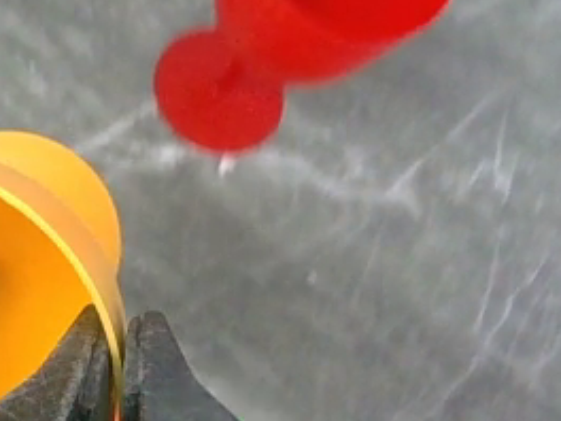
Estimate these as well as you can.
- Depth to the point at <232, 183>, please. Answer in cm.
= 45
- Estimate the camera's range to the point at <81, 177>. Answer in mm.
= 271
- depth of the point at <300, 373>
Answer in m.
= 0.44
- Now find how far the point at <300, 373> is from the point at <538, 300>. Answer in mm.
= 157
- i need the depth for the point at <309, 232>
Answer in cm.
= 46
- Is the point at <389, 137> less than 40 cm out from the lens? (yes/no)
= no
